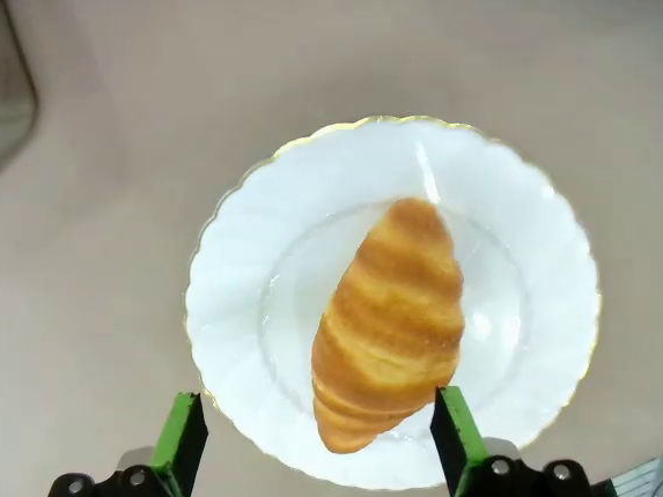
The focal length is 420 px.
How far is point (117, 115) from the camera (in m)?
0.191
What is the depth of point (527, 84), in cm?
15.3
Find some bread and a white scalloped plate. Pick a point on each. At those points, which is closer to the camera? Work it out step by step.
Bread: pixel (387, 340), depth ≈ 16.7 cm
White scalloped plate: pixel (281, 237), depth ≈ 19.3 cm
Comparison: 16.7 < 19.3
Answer: bread
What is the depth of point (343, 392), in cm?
18.2
